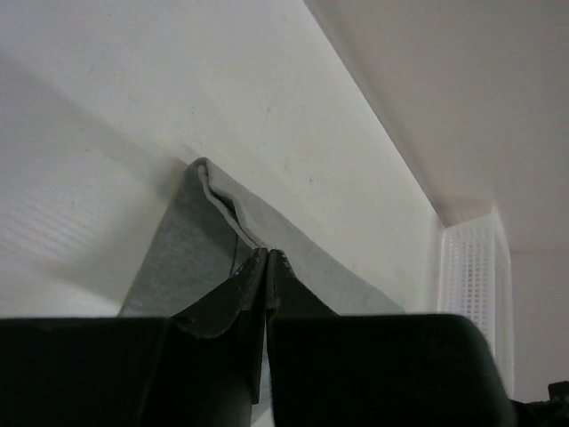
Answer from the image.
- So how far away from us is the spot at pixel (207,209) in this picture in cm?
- Approx. 27.5 centimeters
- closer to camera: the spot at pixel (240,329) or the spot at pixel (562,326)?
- The spot at pixel (240,329)
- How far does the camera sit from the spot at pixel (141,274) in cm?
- Approx. 23.1 centimeters
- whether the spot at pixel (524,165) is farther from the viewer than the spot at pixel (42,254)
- Yes
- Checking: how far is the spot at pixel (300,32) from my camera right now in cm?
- Approx. 40.4 centimeters
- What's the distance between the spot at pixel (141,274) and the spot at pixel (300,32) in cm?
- Approx. 33.0 centimeters
